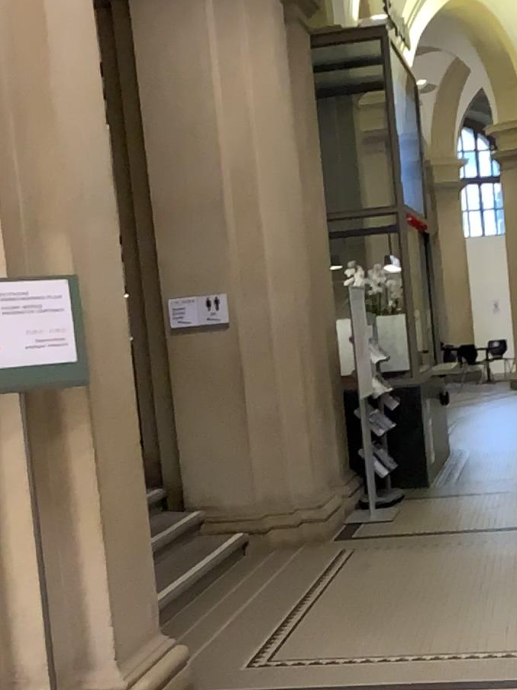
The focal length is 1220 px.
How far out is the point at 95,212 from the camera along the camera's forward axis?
194 inches

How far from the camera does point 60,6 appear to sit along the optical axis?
4.94m

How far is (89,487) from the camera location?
15.3ft

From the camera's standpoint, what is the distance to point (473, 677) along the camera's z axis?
4820 mm

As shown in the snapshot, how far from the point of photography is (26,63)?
188 inches

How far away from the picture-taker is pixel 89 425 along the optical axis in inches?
186
